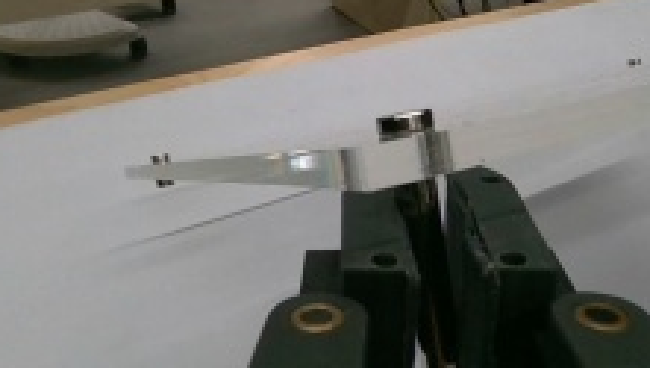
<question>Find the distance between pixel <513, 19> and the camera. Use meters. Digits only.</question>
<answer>0.55</answer>
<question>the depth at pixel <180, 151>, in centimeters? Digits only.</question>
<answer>38</answer>
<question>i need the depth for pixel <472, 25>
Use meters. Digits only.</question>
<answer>0.55</answer>
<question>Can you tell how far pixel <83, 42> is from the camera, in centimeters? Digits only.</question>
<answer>174</answer>
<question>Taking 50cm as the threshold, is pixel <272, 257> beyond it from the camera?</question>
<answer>nope</answer>
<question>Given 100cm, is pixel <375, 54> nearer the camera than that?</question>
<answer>yep</answer>
